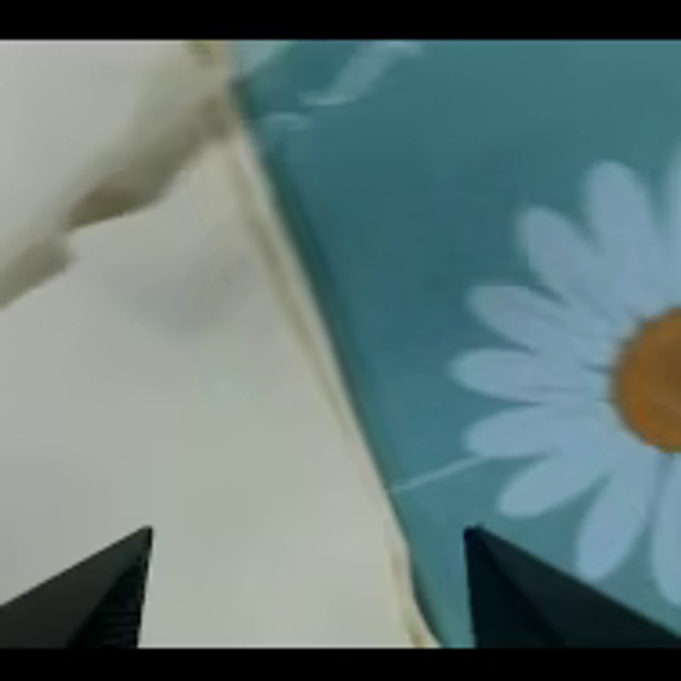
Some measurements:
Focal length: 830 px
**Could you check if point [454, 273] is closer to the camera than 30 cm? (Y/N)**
Y

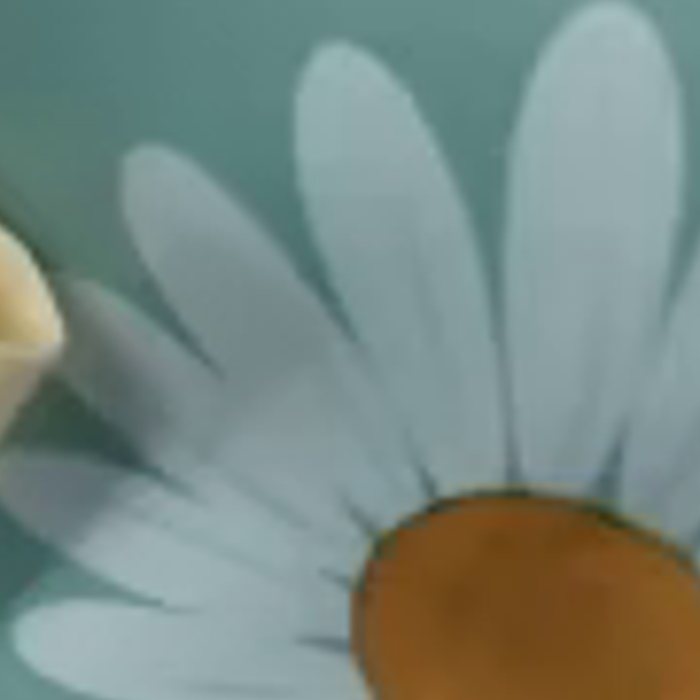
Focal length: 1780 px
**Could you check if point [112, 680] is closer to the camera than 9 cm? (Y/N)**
N

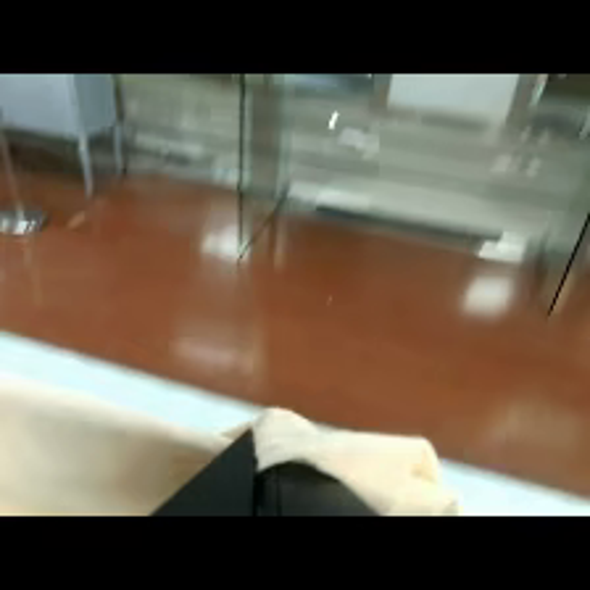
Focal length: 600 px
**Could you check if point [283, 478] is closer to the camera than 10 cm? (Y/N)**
N

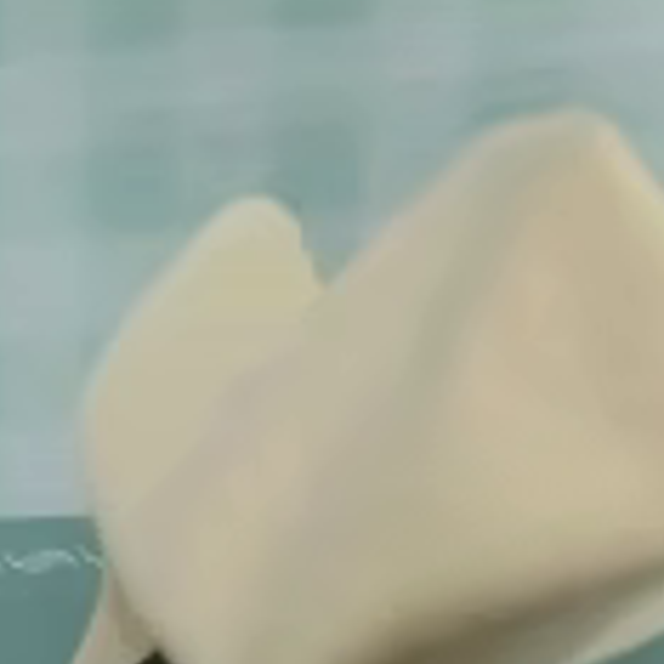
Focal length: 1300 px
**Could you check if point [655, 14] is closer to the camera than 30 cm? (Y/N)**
N

